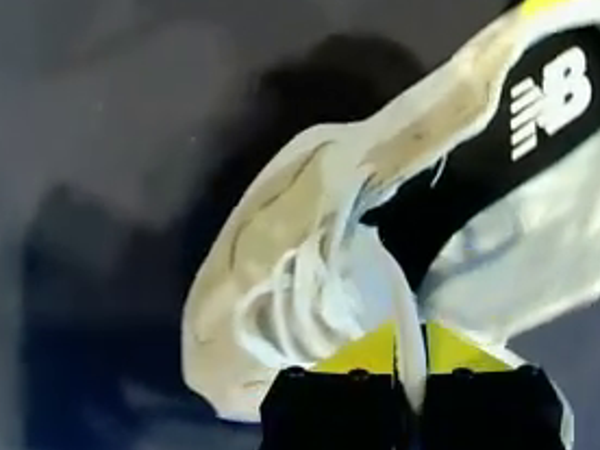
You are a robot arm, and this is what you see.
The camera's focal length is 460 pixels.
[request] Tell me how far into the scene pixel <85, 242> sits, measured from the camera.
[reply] 25.6 cm
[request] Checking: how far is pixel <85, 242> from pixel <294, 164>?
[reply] 14.4 cm
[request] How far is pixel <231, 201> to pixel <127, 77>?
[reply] 9.1 cm
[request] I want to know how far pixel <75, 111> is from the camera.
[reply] 24.1 cm
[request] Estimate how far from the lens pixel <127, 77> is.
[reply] 23.6 cm
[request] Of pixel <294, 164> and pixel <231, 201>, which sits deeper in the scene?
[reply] pixel <231, 201>
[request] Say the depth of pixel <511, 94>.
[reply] 18.9 cm
